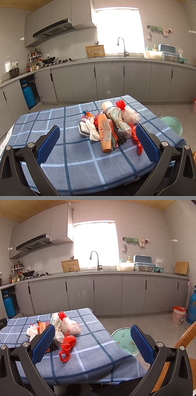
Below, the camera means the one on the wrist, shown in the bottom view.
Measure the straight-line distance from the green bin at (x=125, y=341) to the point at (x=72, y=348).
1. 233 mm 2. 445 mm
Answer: 2.
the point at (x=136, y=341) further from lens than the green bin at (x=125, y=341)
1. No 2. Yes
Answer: 1.
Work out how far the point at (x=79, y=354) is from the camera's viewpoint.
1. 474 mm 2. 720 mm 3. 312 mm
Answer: 3.
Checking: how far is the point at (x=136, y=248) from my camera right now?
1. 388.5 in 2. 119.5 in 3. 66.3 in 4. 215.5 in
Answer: 3.
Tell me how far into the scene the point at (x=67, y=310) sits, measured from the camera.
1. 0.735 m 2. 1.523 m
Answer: 2.
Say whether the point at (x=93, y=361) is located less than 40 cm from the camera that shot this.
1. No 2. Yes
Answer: 2.
